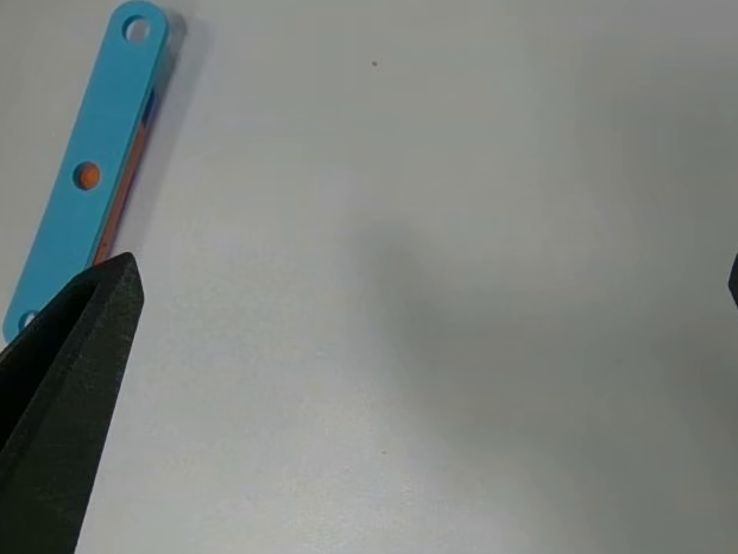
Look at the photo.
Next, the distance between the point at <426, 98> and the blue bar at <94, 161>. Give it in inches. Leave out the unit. 4.2
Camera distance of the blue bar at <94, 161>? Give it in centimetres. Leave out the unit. 24.7
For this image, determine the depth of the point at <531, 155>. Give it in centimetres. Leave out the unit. 23.8
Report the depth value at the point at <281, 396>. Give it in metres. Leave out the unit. 0.239
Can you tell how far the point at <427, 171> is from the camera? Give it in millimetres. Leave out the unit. 242
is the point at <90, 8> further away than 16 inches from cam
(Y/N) N
